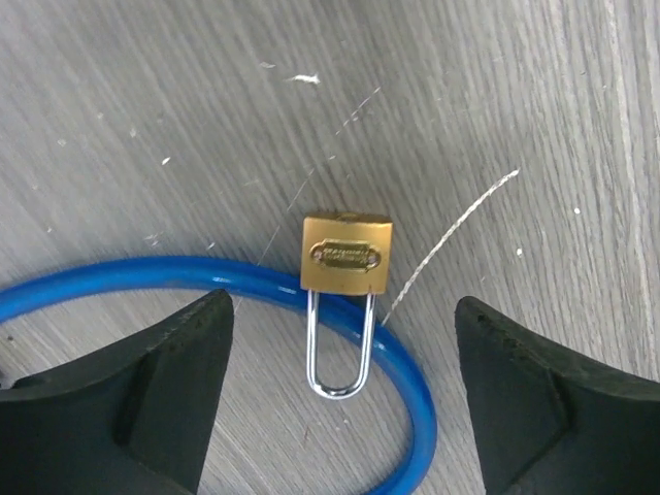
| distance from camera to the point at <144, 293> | 18.6 cm |
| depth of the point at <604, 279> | 15.6 cm |
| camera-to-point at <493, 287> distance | 16.4 cm |
